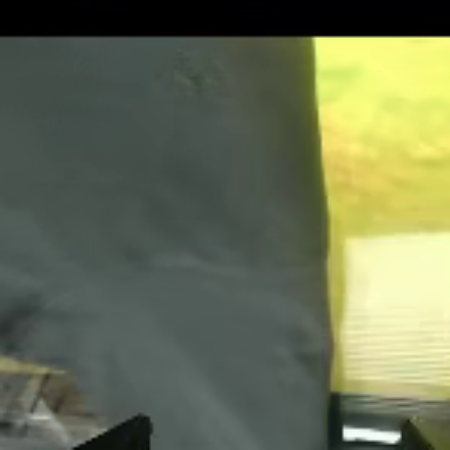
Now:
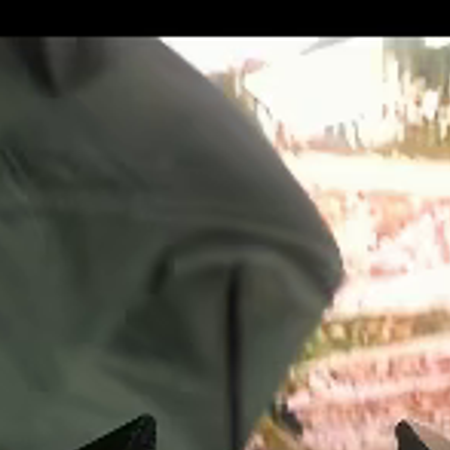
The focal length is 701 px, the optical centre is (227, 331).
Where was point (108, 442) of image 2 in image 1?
on the gripper
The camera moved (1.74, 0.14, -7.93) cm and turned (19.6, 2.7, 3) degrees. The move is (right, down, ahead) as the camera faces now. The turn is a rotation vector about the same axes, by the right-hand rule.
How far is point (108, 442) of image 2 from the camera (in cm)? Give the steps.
Same point in image 1: it moves with the camera, so can't triangulate
Estimated depth ≈ 14.8 cm
